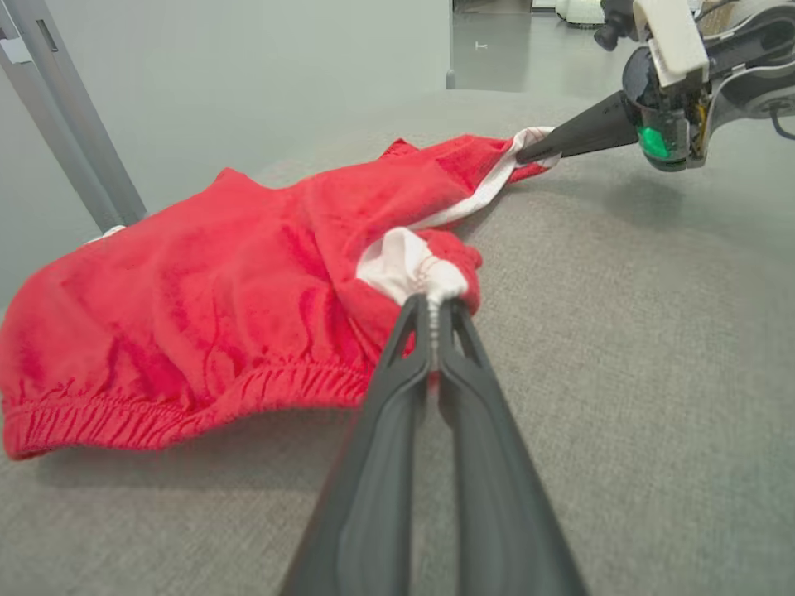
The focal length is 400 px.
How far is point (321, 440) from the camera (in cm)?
16.1
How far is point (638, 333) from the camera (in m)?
0.21
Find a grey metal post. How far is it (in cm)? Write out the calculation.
Pixel: (56, 116)
Edge pixels: (33, 120), (86, 91)
Size in pixels = √((86 - 33)² + (120 - 91)²) = 60 px
True size ≈ 6.9 cm
Distance = focal length · true size / size in pixels = 400 · 6.9 / 60 = 46.0 cm
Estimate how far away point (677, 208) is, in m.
0.32
